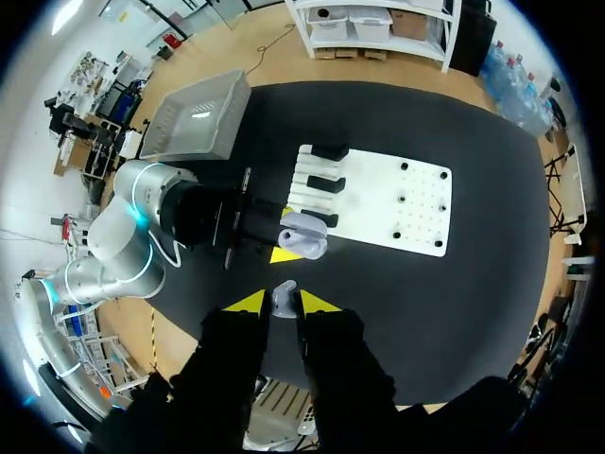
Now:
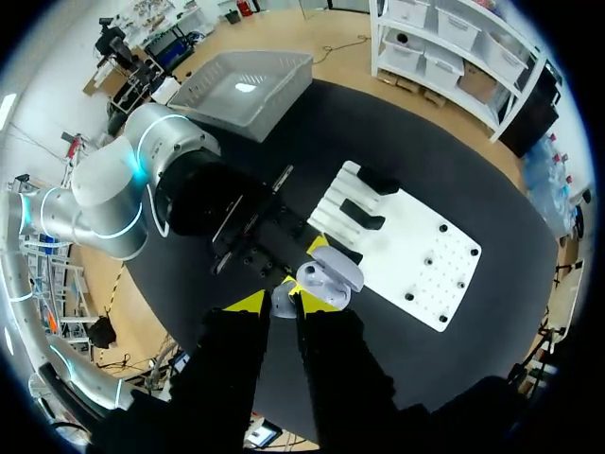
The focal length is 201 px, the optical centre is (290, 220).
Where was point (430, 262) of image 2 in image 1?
[403, 199]
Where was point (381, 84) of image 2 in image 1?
[322, 62]
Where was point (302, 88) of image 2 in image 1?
[245, 100]
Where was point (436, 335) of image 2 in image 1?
[436, 261]
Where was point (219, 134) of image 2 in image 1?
[191, 166]
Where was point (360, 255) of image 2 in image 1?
[336, 215]
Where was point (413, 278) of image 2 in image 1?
[394, 218]
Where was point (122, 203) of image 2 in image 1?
[135, 247]
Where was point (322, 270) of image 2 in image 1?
[295, 232]
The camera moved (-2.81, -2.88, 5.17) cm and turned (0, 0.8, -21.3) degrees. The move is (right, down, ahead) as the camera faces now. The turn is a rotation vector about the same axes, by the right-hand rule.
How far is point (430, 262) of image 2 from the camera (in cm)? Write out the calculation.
Match in image 1: (403, 199)
Lens distortion: too large to triangulate
Depth ≈ 23.9 cm
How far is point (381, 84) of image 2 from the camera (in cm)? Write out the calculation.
Match in image 1: (322, 62)
Lens distortion: too large to triangulate
Depth ≈ 120.2 cm
